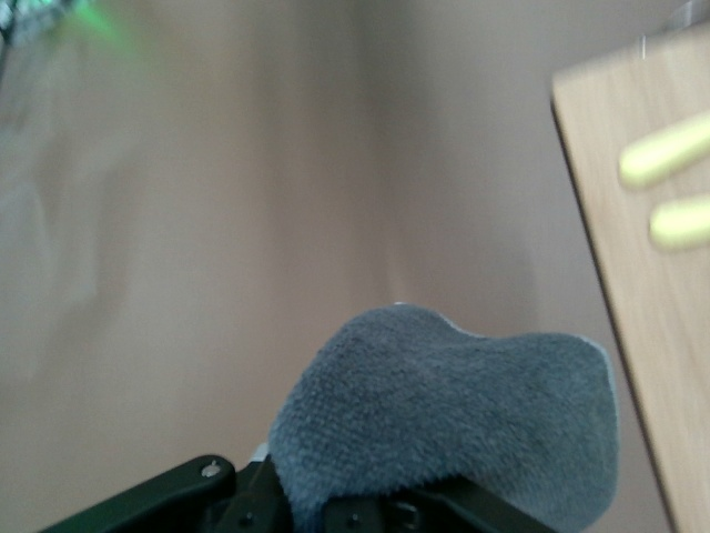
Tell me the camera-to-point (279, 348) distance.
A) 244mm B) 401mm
B) 401mm
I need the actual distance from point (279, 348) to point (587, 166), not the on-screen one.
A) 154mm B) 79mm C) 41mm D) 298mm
D) 298mm
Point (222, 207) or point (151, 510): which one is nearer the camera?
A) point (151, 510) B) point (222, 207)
A) point (151, 510)
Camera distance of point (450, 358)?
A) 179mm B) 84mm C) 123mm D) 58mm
C) 123mm
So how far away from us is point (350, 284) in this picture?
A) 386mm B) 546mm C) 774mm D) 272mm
A) 386mm
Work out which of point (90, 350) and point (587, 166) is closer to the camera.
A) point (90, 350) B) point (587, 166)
B) point (587, 166)
